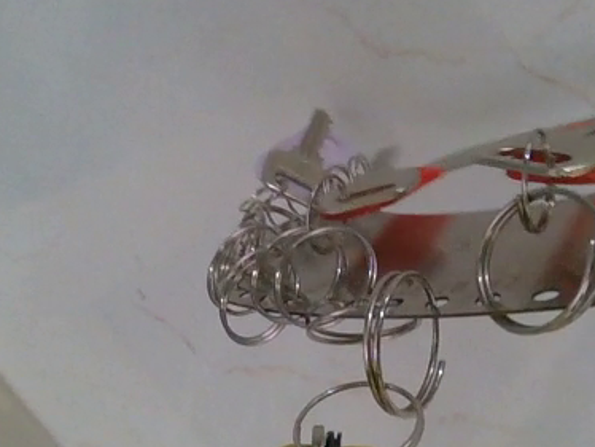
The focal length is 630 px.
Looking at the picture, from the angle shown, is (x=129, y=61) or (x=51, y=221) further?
(x=51, y=221)

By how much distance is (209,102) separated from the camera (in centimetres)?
28.5

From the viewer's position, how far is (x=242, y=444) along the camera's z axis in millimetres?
378

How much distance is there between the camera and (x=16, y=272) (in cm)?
43.7

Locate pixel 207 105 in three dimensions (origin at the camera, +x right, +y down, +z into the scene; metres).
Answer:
(-0.040, -0.053, 0.286)

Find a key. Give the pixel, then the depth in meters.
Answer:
(299, 163), 0.266 meters

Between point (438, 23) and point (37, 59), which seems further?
point (37, 59)

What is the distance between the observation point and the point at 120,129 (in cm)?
32.3

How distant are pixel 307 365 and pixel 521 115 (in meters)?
0.168

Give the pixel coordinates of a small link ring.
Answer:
(355, 428)

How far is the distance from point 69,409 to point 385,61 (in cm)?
38.1

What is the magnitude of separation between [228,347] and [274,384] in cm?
3.3

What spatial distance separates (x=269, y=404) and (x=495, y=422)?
13.0 centimetres

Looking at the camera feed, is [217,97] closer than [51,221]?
Yes

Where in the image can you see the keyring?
[489, 261]

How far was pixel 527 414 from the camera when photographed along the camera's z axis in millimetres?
260

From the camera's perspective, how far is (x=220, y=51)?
0.270 meters

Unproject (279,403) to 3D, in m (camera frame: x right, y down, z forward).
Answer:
(-0.010, 0.100, 0.343)

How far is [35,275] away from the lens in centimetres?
42.4

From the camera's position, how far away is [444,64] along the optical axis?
22.1 centimetres
